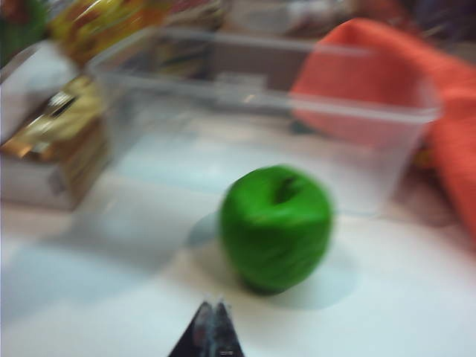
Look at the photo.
Q: How far ahead of the fingertips is the orange cloth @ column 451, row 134, measured along the gripper's pointing direction?
A: 0.195 m
Q: Along the direction of approach, how far does the box @ column 194, row 129 lie ahead of the tips?
A: 0.213 m
Q: Does the end effector need a leftward or rightward shift to align with the box @ column 194, row 129?
A: left
Q: Is the orange cloth leftward or rightward of the gripper?
A: right
